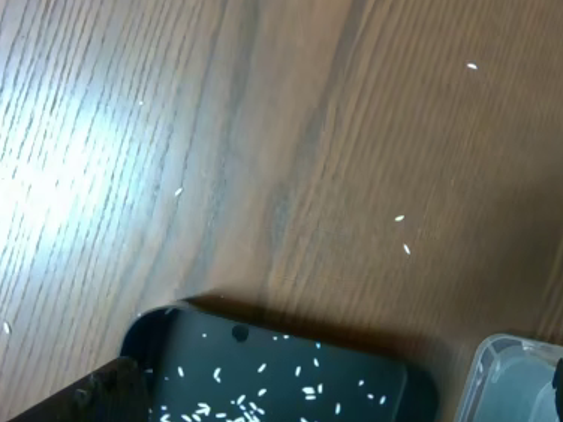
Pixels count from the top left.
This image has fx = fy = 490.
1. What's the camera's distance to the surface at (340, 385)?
32.1cm.
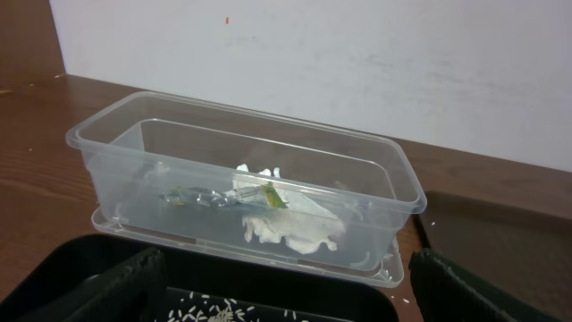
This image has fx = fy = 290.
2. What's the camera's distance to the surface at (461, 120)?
59.2cm.
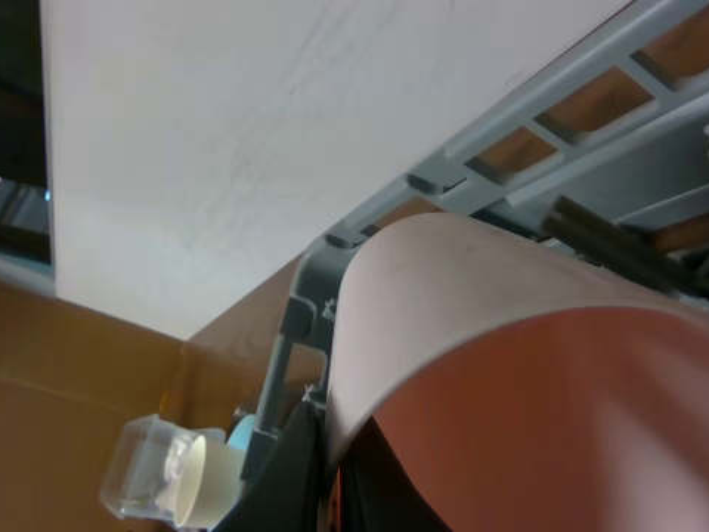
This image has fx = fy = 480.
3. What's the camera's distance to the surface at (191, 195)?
61.7cm.
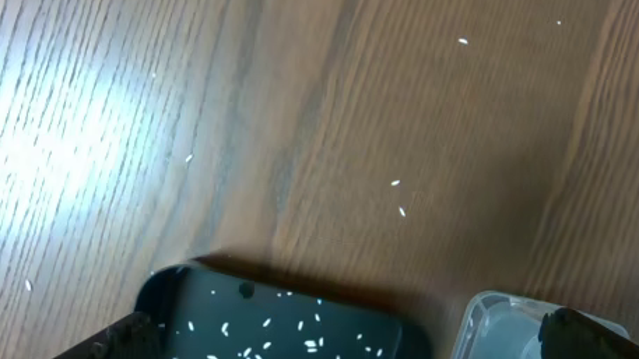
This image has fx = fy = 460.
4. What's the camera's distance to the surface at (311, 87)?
31.5cm.
